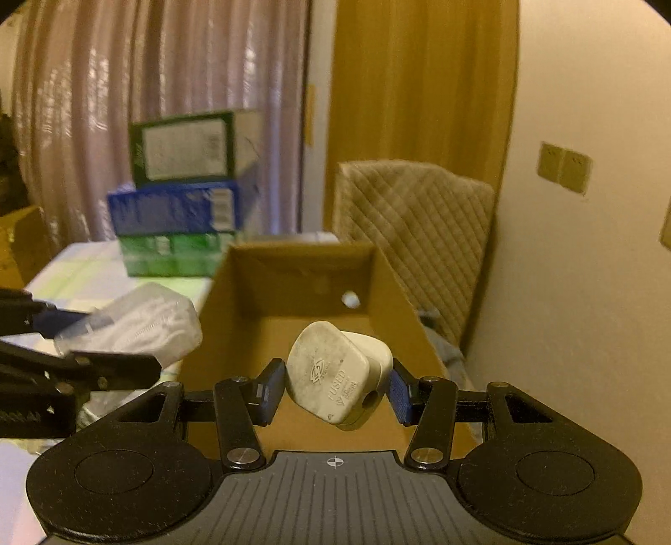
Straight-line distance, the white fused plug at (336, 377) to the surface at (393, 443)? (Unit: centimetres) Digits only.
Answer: 24.5
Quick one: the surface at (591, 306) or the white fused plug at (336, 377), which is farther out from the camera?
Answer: surface at (591, 306)
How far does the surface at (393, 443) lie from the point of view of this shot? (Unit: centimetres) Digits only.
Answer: 31.4
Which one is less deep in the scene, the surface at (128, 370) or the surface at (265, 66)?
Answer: surface at (128, 370)
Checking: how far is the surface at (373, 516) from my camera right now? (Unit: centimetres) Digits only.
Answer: 4.2
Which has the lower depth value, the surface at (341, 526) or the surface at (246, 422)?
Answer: surface at (341, 526)
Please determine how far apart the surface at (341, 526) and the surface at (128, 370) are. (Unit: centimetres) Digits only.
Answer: 12.1
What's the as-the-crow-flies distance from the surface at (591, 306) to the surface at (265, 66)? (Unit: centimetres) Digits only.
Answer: 153.6
